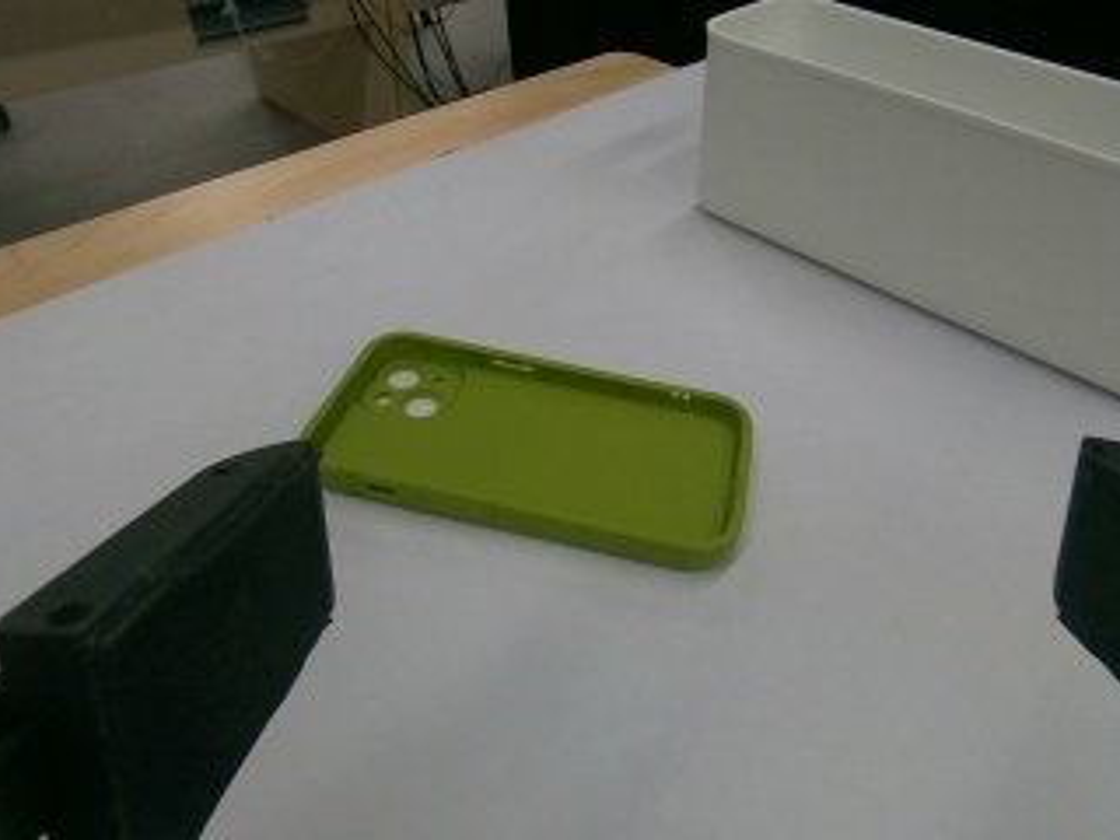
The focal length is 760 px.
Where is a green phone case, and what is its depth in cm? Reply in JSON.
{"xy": [512, 442], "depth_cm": 27.8}
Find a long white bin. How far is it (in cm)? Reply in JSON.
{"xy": [1111, 218], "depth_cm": 28.6}
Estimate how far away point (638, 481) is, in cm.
27.0
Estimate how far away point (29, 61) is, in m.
1.13
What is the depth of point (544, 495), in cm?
26.1
